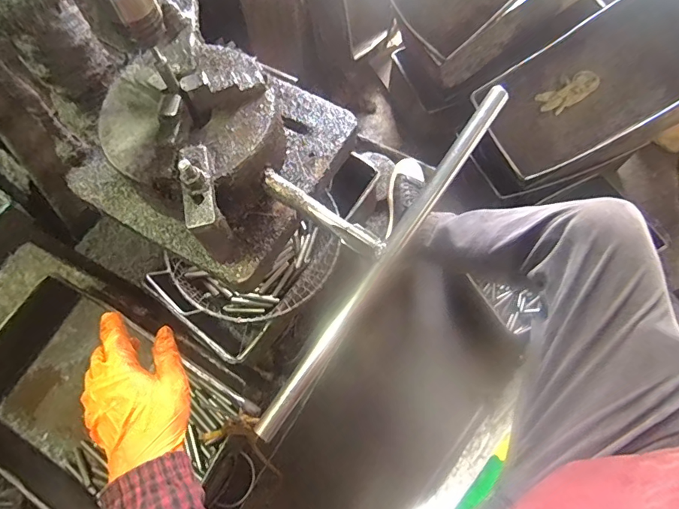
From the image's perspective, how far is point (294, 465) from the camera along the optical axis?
1.267 meters

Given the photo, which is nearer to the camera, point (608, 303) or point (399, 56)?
point (608, 303)

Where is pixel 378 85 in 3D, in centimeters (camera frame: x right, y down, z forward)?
(16.0, -70.4, 184.5)

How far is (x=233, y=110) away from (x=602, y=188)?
4.281 ft

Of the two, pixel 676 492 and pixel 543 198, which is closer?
pixel 676 492

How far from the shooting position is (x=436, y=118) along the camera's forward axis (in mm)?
1616

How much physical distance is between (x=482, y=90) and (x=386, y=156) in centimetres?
43.3

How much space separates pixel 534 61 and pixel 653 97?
1.304 feet

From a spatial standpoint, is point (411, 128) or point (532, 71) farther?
point (411, 128)

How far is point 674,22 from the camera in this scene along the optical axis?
4.096ft

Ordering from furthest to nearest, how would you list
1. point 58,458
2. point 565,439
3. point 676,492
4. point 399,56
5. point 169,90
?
point 399,56 → point 58,458 → point 565,439 → point 169,90 → point 676,492

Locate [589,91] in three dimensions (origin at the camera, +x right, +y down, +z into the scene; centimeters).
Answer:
(82.1, -53.6, 146.6)

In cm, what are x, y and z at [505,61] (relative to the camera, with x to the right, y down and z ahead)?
(57.8, -67.4, 155.5)

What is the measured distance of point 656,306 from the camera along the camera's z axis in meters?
0.554

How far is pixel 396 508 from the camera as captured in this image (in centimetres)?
127.2

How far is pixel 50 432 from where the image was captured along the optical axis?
2.645 feet

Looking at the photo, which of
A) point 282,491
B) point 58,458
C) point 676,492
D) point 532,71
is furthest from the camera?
point 532,71

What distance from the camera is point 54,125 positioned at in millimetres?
513

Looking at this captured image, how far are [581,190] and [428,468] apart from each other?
97.6 cm

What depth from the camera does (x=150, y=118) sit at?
19.23 inches

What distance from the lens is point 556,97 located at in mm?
1474

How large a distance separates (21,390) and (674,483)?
3.276 feet

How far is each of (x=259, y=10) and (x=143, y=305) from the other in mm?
800
